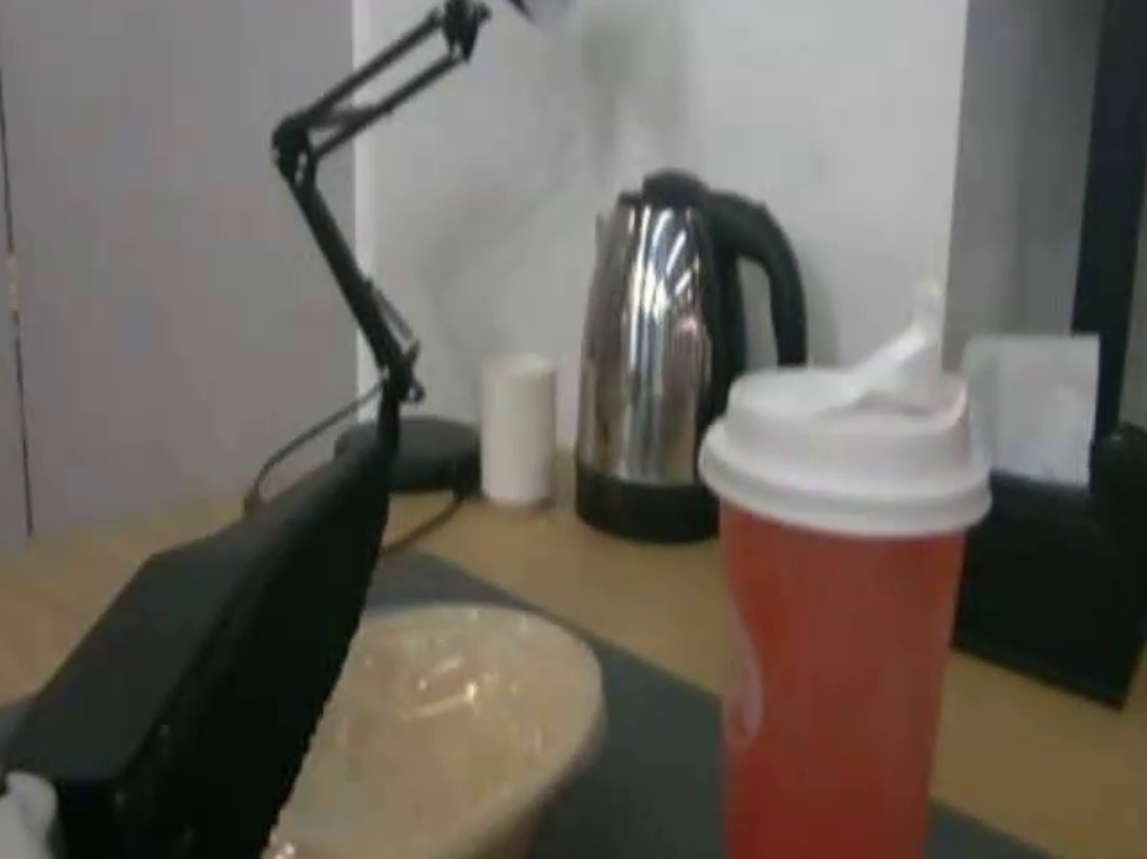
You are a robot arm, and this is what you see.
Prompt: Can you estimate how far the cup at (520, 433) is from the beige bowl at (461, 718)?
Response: 39.1 centimetres or so.

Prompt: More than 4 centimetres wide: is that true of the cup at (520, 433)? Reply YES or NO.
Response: YES

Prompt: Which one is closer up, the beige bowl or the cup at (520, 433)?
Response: The beige bowl.

